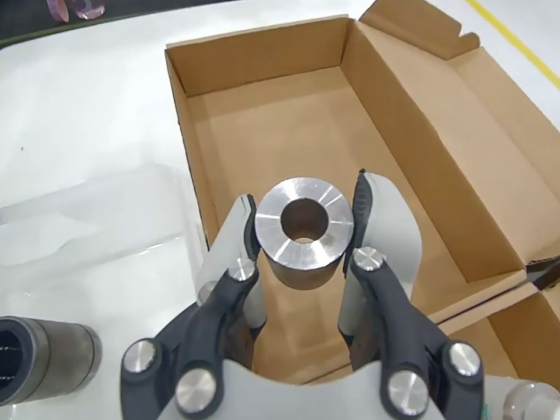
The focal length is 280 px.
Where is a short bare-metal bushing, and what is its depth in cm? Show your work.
Pixel: (302, 256)
Endpoints: (257, 208), (343, 252)
Size in pixels = √((343 − 257)² + (252 − 208)²) = 97 px
True size ≈ 3.8 cm
Distance = focal length × true size / size in pixels = 280 × 3.8 / 97 = 11.0 cm
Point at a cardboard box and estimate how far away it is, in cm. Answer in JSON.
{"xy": [328, 98], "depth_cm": 35.3}
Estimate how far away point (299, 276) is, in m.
0.111
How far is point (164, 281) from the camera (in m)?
0.249
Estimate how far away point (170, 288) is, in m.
0.247
